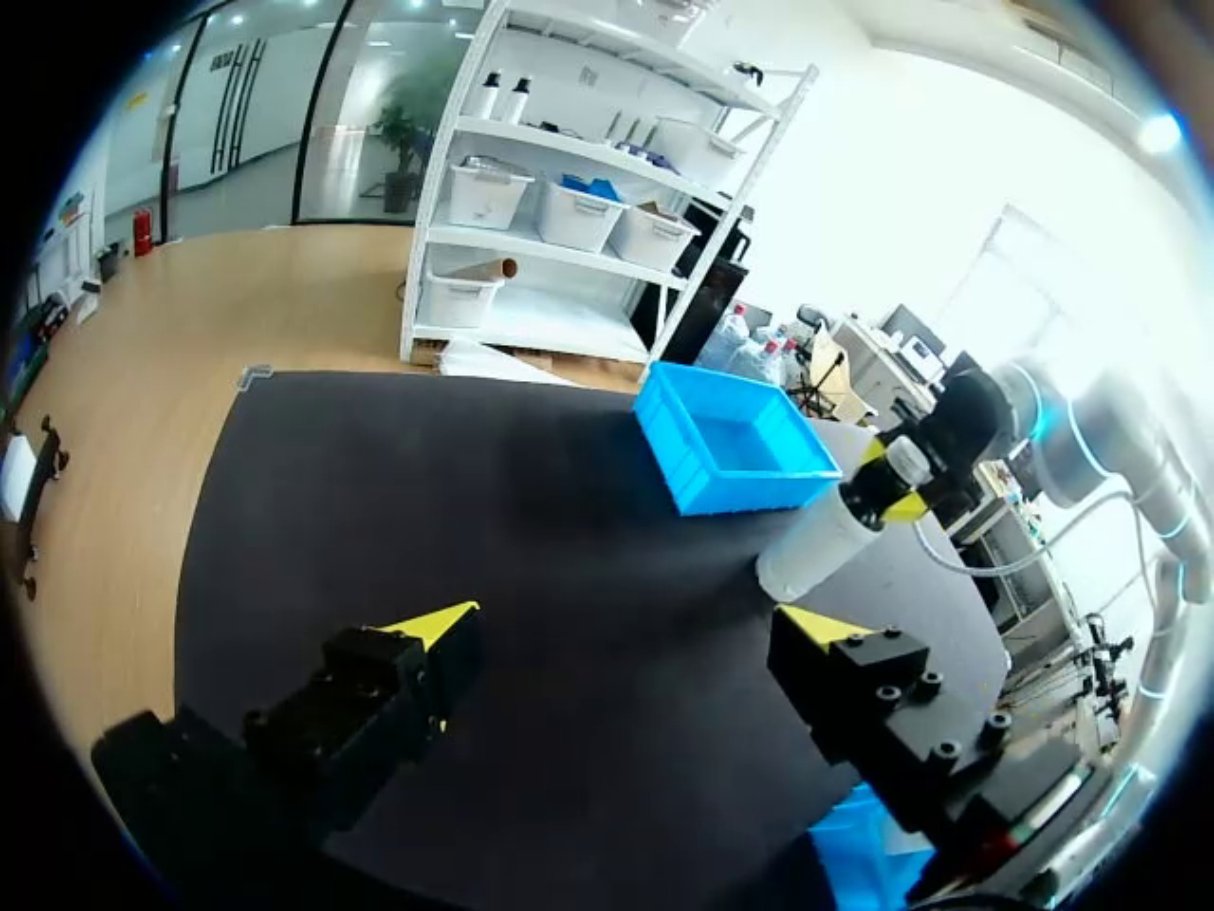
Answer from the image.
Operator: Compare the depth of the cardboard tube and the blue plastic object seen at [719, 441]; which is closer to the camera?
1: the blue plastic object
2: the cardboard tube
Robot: 1
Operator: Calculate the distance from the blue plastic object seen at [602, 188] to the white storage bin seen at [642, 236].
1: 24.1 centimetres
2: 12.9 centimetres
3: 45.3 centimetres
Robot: 1
